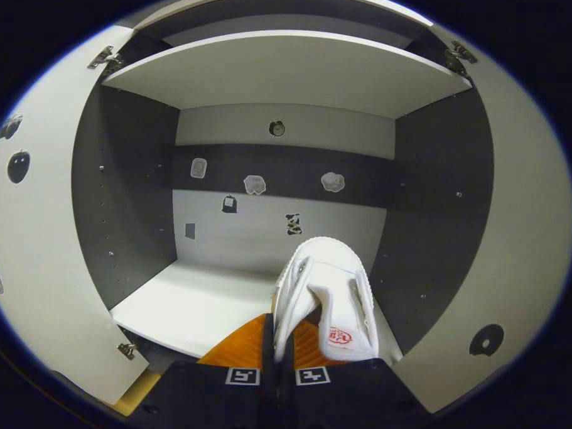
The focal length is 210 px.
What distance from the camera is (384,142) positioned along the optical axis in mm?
373

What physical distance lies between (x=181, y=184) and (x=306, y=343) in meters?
0.45

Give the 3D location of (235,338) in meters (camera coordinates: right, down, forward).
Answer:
(-0.029, 0.083, 0.094)

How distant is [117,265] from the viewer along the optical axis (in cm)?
25.0

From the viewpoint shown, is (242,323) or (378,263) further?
(378,263)

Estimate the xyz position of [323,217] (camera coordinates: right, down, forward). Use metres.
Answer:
(0.080, 0.006, 0.423)

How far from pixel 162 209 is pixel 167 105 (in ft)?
0.90

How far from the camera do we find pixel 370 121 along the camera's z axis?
365 millimetres

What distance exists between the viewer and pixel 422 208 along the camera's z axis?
268 mm

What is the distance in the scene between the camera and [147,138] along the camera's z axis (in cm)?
30.1

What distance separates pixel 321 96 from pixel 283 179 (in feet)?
0.69

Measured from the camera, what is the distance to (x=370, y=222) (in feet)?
1.37

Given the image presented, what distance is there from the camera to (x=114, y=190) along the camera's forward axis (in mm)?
241

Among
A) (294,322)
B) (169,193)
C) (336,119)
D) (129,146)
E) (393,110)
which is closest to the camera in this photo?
(294,322)

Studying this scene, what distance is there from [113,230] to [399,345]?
0.53 meters

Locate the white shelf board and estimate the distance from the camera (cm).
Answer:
(187, 303), 31.0 cm

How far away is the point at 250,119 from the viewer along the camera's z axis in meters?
0.38
